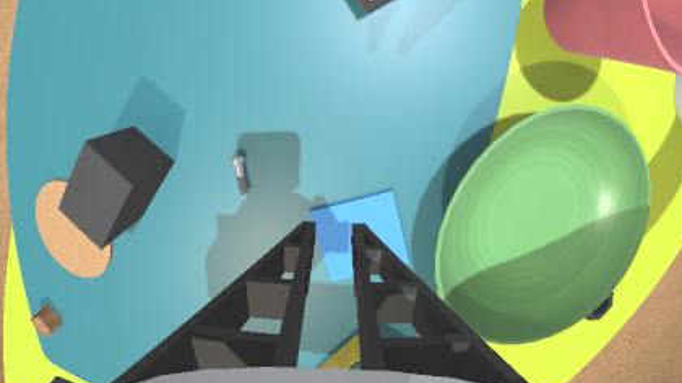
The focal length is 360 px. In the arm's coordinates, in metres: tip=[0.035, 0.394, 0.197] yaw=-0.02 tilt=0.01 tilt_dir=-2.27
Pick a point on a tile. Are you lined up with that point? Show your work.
Tile: at (340, 224)
Spot straight below the gripper: (337, 158)
Offset right in the image ≈ 0.004 m
Offset up in the image ≈ -0.047 m
Image right, in the arm's axes = (cos(yaw), sin(yaw)) = (cos(-0.02), sin(-0.02)) = (1.000, -0.020)
Image up, in the arm's axes = (-sin(yaw), cos(yaw)) = (0.020, 1.000)
Move = offset right · image right + offset up · image up = 0.004 · (1.000, -0.020) + (-0.047) · (0.020, 1.000) = (0.003, -0.047) m
Goal = tip + move = (0.035, 0.394) + (0.003, -0.047) = (0.038, 0.347) m
Distance to move = √(0.003² + (-0.047)²) = 0.047 m
Lined up (within 0.02 m)? 0.047 ≥ 0.02, so no
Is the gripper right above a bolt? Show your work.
Bolt: at (239, 174)
Spot straight below the gripper: (337, 158)
Offset right in the image ≈ -0.066 m
Offset up in the image ≈ -0.011 m
Image right, in the arm's axes = (cos(yaw), sin(yaw)) = (cos(-0.02), sin(-0.02)) = (1.000, -0.020)
Image up, in the arm's axes = (-sin(yaw), cos(yaw)) = (0.020, 1.000)
Move = offset right · image right + offset up · image up = -0.066 · (1.000, -0.020) + (-0.011) · (0.020, 1.000) = (-0.066, -0.010) m
Goal = tip + move = (0.035, 0.394) + (-0.066, -0.010) = (-0.031, 0.384) m
Distance to move = √((-0.066)² + (-0.010)²) = 0.067 m
Lined up (within 0.02 m)? 0.067 ≥ 0.02, so no
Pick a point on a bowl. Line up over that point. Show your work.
Bowl: at (544, 224)
Spot straight below the gripper: (337, 158)
Offset right in the image ≈ 0.166 m
Offset up in the image ≈ -0.048 m
Image right, in the arm's axes = (cos(yaw), sin(yaw)) = (cos(-0.02), sin(-0.02)) = (1.000, -0.020)
Image up, in the arm's axes = (-sin(yaw), cos(yaw)) = (0.020, 1.000)
Move = offset right · image right + offset up · image up = 0.166 · (1.000, -0.020) + (-0.048) · (0.020, 1.000) = (0.165, -0.051) m
Goal = tip + move = (0.035, 0.394) + (0.165, -0.051) = (0.200, 0.343) m
Distance to move = √(0.165² + (-0.051)²) = 0.173 m
Lined up to begin with (within 0.02 m)? 0.173 ≥ 0.02, so no
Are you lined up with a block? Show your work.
Block: at (114, 184)
Spot straight below the gripper: (337, 158)
Offset right in the image ≈ -0.131 m
Offset up in the image ≈ -0.007 m
Image right, in the arm's axes = (cos(yaw), sin(yaw)) = (cos(-0.02), sin(-0.02)) = (1.000, -0.020)
Image up, in the arm's axes = (-sin(yaw), cos(yaw)) = (0.020, 1.000)
Move = offset right · image right + offset up · image up = -0.131 · (1.000, -0.020) + (-0.007) · (0.020, 1.000) = (-0.131, -0.004) m
Goal = tip + move = (0.035, 0.394) + (-0.131, -0.004) = (-0.096, 0.390) m
Distance to move = √((-0.131)² + (-0.004)²) = 0.131 m
Lined up (within 0.02 m)? 0.131 ≥ 0.02, so no
